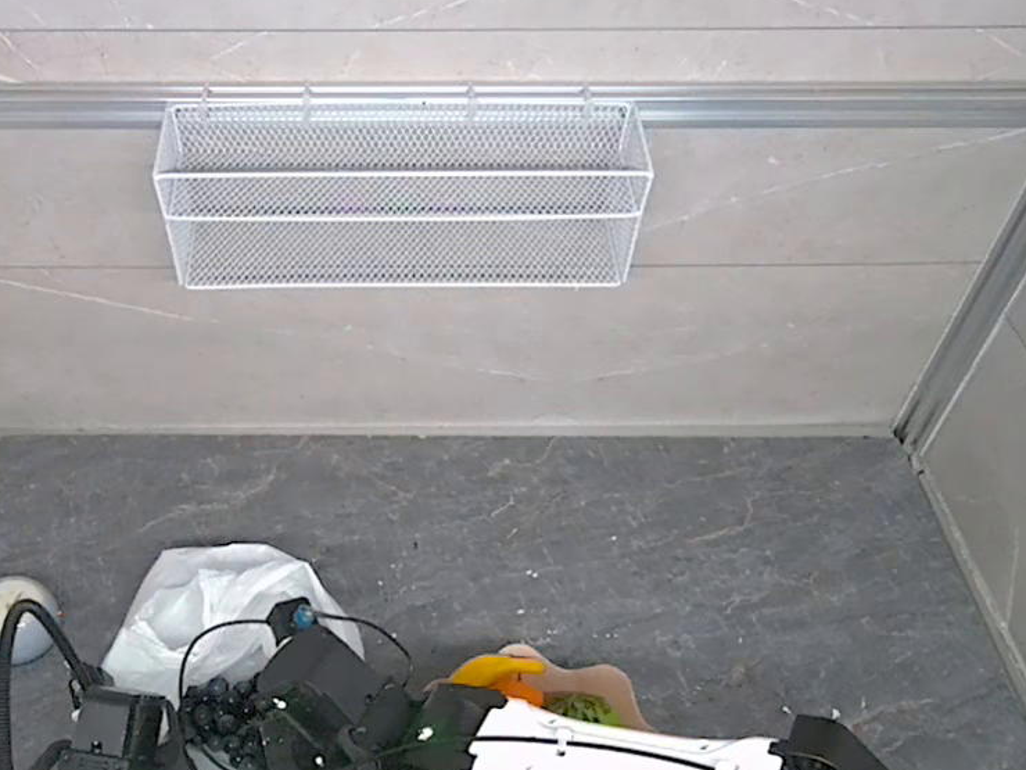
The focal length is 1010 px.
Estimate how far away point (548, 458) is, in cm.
120.8
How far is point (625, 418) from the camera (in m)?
1.258
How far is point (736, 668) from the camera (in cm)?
102.9
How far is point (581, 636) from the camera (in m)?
1.049
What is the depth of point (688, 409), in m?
1.261
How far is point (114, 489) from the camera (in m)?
1.178
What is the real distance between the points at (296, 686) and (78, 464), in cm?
66.3
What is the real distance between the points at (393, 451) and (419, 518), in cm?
10.7
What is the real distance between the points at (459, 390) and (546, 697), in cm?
42.9
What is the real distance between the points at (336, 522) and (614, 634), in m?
0.332
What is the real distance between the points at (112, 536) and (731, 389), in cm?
75.6
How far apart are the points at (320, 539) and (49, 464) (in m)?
0.348
